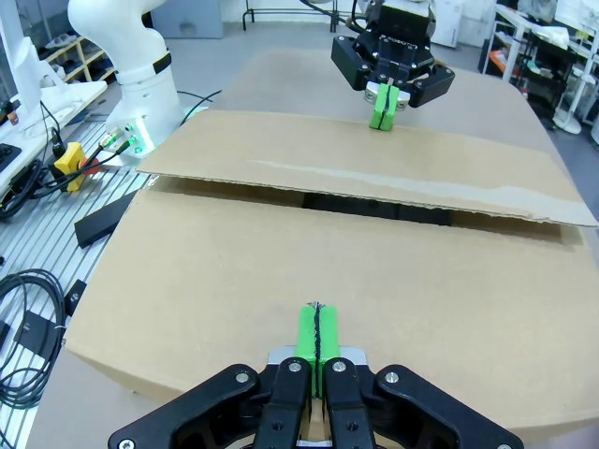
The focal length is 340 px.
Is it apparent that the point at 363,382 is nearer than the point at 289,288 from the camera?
Yes

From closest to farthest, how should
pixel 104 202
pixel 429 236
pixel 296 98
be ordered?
pixel 429 236
pixel 296 98
pixel 104 202

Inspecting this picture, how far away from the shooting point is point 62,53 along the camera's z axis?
205.5 cm

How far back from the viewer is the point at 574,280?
0.167 meters

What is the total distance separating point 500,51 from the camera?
2448mm

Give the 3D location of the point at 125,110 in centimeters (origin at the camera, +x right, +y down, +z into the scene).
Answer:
(-35.1, -24.5, 59.4)

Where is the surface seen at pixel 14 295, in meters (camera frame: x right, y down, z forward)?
(-0.510, 0.112, 0.446)

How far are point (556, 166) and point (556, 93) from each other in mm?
2800

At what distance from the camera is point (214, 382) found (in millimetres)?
89

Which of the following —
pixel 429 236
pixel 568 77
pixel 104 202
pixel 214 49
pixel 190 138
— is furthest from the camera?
pixel 214 49

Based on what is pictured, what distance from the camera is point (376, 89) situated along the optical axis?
272mm

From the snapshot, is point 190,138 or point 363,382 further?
point 190,138

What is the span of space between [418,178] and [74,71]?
2995 millimetres

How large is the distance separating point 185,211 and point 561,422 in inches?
9.97

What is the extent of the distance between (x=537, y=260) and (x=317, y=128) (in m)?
0.198

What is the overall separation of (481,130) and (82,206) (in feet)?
2.422

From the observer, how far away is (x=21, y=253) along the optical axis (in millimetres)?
511

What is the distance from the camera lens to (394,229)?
206 mm

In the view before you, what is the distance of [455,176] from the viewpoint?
0.231m

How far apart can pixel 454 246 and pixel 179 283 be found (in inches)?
6.28

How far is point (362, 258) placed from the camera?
7.23 inches

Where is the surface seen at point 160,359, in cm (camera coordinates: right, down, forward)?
(-6.8, 6.2, 14.9)

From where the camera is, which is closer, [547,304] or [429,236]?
[547,304]
